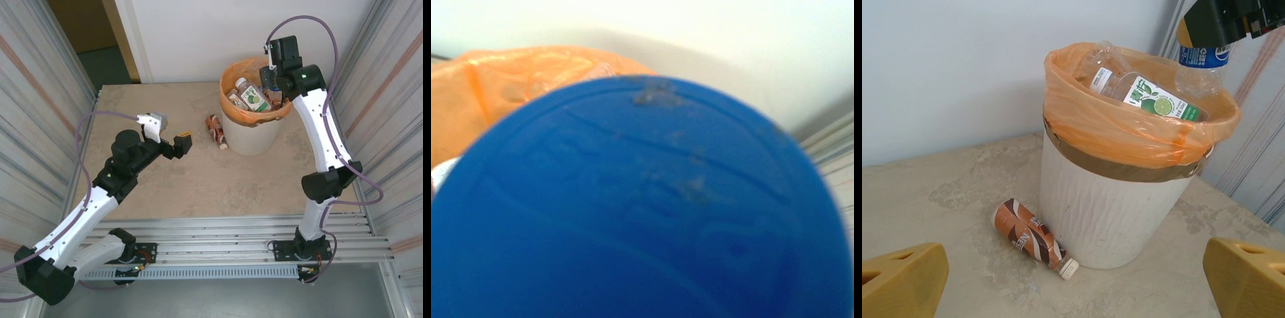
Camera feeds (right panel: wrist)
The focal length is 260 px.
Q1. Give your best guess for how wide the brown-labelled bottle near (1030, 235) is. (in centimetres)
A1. 5.2 cm.

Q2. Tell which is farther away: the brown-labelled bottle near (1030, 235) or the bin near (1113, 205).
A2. The brown-labelled bottle.

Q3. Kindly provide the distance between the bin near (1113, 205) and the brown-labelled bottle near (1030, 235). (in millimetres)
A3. 154 mm.

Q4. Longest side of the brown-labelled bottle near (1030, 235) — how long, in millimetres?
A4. 159 mm.

